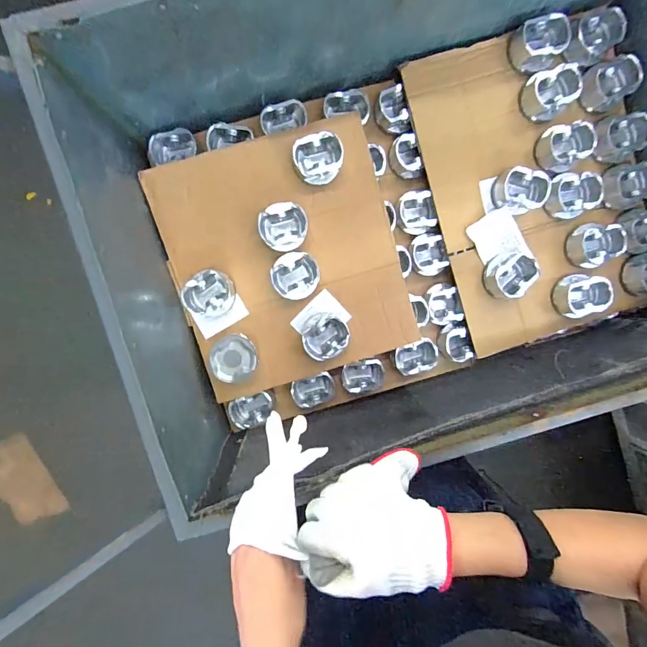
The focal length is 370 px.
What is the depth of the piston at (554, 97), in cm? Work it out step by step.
Endpoints: (522, 115), (578, 67)
Real size ~ 14.9 cm
Size in the image = sqrt((578 - 522)**2 + (115 - 67)**2) = 74 px
Distance from the camera = focal length * real size / size in the image = 370 * 14.9 / 74 = 74.5 cm
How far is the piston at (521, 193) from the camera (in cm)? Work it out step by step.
Endpoints: (491, 190), (550, 190)
Real size ~ 12.5 cm
Size in the image = 550 - 491 = 59 px
Distance from the camera = focal length * real size / size in the image = 370 * 12.5 / 59 = 78.4 cm
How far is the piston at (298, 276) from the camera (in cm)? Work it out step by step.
Endpoints: (270, 276), (319, 276)
Real size ~ 10.2 cm
Size in the image = 319 - 270 = 49 px
Distance from the camera = focal length * real size / size in the image = 370 * 10.2 / 49 = 77.0 cm
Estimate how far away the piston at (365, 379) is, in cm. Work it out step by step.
Endpoints: (340, 376), (384, 376)
Real size ~ 10.0 cm
Size in the image = 384 - 340 = 44 px
Distance from the camera = focal length * real size / size in the image = 370 * 10.0 / 44 = 84.1 cm
